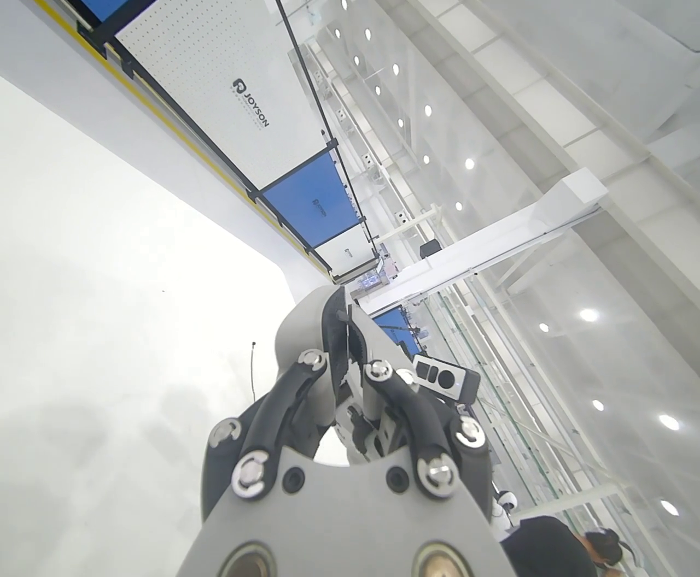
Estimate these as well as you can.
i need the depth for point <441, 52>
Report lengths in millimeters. 3782 millimeters, roughly.
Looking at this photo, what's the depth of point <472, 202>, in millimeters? 4477 millimeters, roughly.
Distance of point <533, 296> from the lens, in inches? It's about 163.5 inches away.
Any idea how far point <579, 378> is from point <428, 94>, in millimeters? roughly 5328 millimeters
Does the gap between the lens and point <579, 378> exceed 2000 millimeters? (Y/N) Y
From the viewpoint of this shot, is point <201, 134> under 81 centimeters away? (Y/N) N
